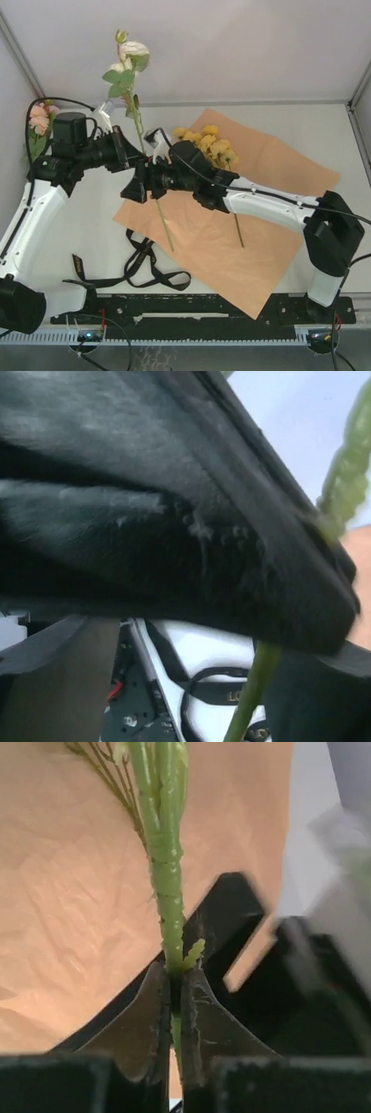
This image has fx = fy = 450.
How much greater is the camera distance to the point at x=174, y=968 than to the point at x=197, y=1028? (in millimeters) Answer in a sentence.
=> The point at x=174, y=968 sits 43 millimetres further back.
How much greater is the camera distance to the point at x=302, y=868 than to the point at x=351, y=982? (in millimeters) Answer in a sentence.
=> The point at x=302, y=868 sits 533 millimetres further back.
How much greater is the camera distance to the point at x=322, y=1016 than to the point at x=293, y=1085? (in millimeters) Answer in a sentence.
=> The point at x=322, y=1016 sits 118 millimetres further back.
What's the range from the camera to the point at x=302, y=851? (in millimeters) Tell me briefly.
=> About 690 millimetres from the camera.
The point at x=351, y=982 to the point at x=174, y=968, how far? (in millimeters) Answer in a sentence.
=> My estimate is 64 millimetres.
